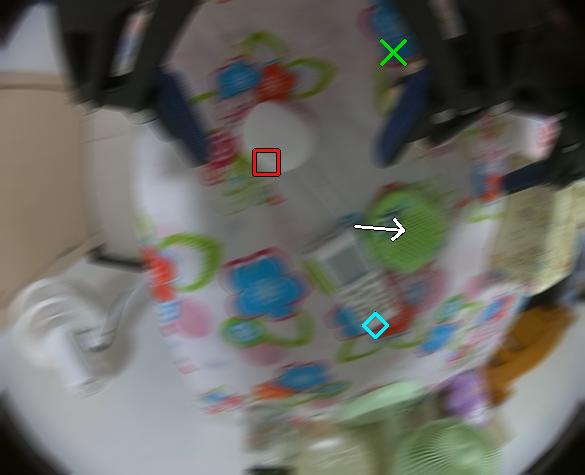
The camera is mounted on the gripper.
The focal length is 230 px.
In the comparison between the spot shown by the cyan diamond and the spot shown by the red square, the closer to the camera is the spot shown by the red square.
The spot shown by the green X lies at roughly 14.3 cm from the camera.
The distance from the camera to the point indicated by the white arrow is 19.1 cm.
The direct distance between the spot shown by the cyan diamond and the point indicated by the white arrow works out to 10.8 cm.
